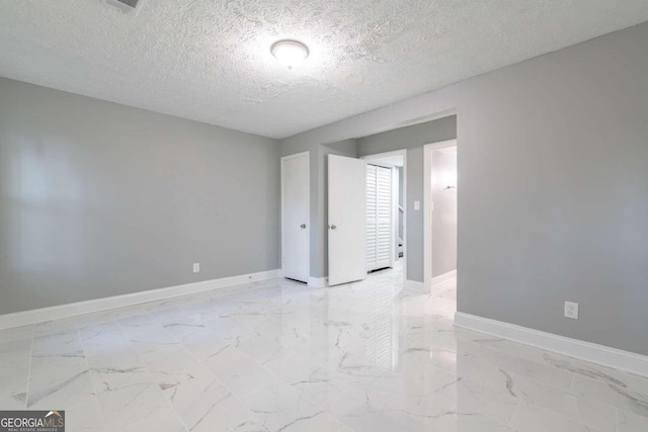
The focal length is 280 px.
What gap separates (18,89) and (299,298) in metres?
3.65

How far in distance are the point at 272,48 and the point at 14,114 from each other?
2687 millimetres

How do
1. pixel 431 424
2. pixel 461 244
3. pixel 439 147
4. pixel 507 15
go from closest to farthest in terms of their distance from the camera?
pixel 431 424
pixel 507 15
pixel 461 244
pixel 439 147

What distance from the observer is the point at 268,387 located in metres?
1.80

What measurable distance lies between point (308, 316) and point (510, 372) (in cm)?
183

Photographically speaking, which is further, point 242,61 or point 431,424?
point 242,61

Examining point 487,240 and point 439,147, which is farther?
point 439,147

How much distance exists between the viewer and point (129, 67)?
2520 millimetres

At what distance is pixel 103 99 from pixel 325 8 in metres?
2.89

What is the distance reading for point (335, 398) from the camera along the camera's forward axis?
1.70 meters

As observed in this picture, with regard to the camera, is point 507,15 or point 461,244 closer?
point 507,15

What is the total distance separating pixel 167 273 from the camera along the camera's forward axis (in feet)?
12.2

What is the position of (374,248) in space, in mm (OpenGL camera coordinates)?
(959, -620, -5438)

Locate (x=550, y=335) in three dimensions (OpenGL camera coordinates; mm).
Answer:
(1818, -960, -2283)

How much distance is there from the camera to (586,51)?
7.00 feet

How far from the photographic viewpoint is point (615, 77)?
2.03 m

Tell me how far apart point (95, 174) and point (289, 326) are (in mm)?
2740

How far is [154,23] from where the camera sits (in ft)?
6.38

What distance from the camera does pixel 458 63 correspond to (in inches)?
95.5

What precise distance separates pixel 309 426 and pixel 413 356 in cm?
107

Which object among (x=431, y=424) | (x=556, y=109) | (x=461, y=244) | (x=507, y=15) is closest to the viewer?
(x=431, y=424)

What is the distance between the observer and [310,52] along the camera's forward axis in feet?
7.40

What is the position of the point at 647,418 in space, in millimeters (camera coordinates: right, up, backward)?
(1725, -1080, -1516)
